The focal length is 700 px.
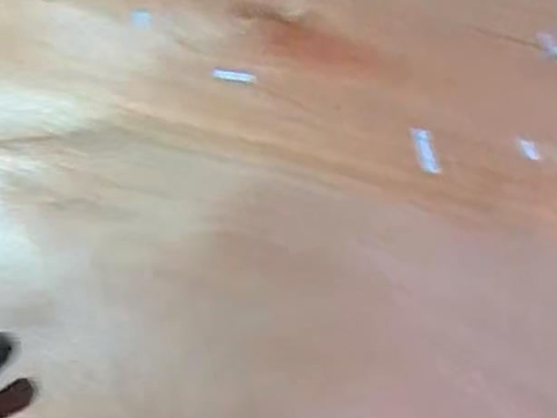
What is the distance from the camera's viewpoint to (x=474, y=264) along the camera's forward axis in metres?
0.694

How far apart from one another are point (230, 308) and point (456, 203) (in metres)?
0.265

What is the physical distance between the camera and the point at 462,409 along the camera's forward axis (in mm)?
621

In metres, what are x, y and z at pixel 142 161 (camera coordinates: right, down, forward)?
(-0.140, -0.048, 0.713)

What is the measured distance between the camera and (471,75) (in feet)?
2.973

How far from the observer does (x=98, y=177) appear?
2.291 ft

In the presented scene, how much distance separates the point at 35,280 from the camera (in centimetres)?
62.1

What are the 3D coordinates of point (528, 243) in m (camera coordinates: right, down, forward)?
(0.245, 0.034, 0.717)

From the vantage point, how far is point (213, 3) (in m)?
0.946

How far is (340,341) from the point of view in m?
0.630

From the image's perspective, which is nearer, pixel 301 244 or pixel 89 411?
pixel 89 411

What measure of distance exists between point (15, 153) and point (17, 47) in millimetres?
150

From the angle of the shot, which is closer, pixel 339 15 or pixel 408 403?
pixel 408 403

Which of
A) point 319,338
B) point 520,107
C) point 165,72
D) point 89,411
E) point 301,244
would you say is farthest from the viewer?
point 520,107

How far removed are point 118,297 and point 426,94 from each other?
1.420ft

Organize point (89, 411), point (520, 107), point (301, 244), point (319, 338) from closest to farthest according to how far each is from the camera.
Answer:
point (89, 411)
point (319, 338)
point (301, 244)
point (520, 107)

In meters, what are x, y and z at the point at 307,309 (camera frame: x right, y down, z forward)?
(0.026, 0.093, 0.647)

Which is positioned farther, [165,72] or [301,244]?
[165,72]

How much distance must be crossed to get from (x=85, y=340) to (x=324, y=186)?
294 millimetres

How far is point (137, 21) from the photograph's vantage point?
900 millimetres

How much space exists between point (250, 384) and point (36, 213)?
265 millimetres

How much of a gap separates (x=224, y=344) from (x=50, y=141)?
28.2 centimetres

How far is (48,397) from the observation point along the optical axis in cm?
56.9
